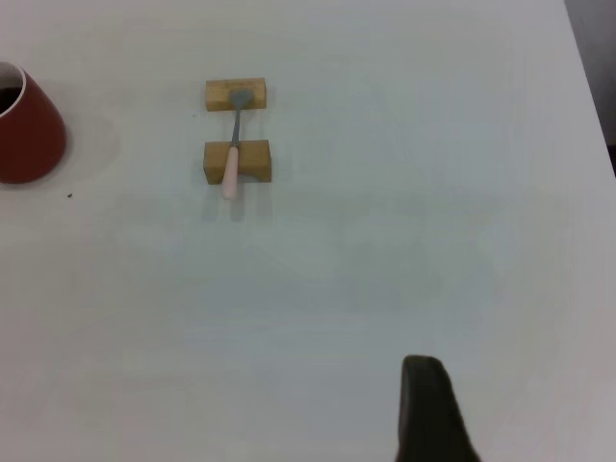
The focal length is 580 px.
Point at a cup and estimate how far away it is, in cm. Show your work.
Location: (24, 125)
Opposite edges: (33, 79), (33, 181)
Apparent span = 181 - 79 = 102 px
Actual span ~ 9.4 cm
Distance from the camera = focal length * actual span / apparent span = 580 * 9.4 / 102 = 53.5 cm
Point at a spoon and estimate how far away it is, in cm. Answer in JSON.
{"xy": [233, 159], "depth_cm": 53.8}
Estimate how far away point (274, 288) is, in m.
0.504
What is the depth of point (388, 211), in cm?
54.1
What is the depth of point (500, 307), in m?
0.493
